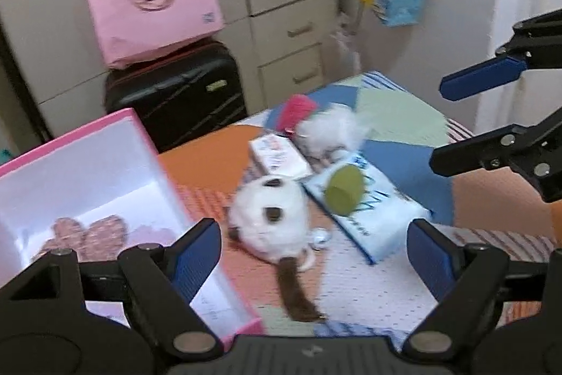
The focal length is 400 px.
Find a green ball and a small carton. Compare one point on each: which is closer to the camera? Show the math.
Green ball: at (345, 191), depth ≈ 37.9 cm
Small carton: at (279, 151), depth ≈ 46.5 cm
Comparison: 37.9 < 46.5
Closer: green ball
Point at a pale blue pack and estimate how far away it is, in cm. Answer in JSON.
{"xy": [367, 213], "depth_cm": 38.9}
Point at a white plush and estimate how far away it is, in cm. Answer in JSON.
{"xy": [270, 216], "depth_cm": 33.9}
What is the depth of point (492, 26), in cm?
84.5
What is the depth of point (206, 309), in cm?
32.2
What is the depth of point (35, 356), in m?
0.04
